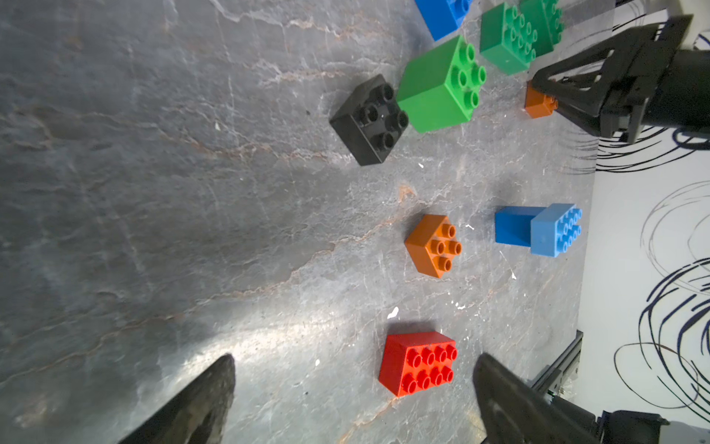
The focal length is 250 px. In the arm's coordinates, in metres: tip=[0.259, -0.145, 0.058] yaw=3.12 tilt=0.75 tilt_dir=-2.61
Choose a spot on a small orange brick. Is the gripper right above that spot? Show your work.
Small orange brick: pixel (432, 245)
Going straight down, the gripper lands at: (295, 317)
Gap right in the picture ≈ 0.091 m
Gap up in the picture ≈ 0.029 m
Picture right, in the arm's axes = (cos(yaw), sin(yaw)) = (cos(3.12), sin(3.12)) = (-1.000, 0.022)
Picture up, in the arm's axes = (-sin(yaw), cos(yaw)) = (-0.022, -1.000)
Move = gap right × picture right + gap up × picture up = 0.091 × (-1.000, 0.022) + 0.029 × (-0.022, -1.000) = (-0.092, -0.027) m
Goal = tip + move = (0.259, -0.145) + (-0.092, -0.027) = (0.167, -0.172) m
Distance to move = √((-0.092)² + (-0.027)²) = 0.096 m
Lined up (within 0.02 m)? 0.096 ≥ 0.02, so no
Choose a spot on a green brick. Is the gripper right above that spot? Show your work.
Green brick: pixel (445, 77)
Going straight down, the gripper lands at: (295, 317)
Gap right in the picture ≈ 0.073 m
Gap up in the picture ≈ 0.121 m
Picture right, in the arm's axes = (cos(yaw), sin(yaw)) = (cos(3.12), sin(3.12)) = (-1.000, 0.022)
Picture up, in the arm's axes = (-sin(yaw), cos(yaw)) = (-0.022, -1.000)
Move = gap right × picture right + gap up × picture up = 0.073 × (-1.000, 0.022) + 0.121 × (-0.022, -1.000) = (-0.076, -0.119) m
Goal = tip + move = (0.259, -0.145) + (-0.076, -0.119) = (0.183, -0.264) m
Distance to move = √((-0.076)² + (-0.119)²) = 0.141 m
Lined up (within 0.02 m)? 0.141 ≥ 0.02, so no
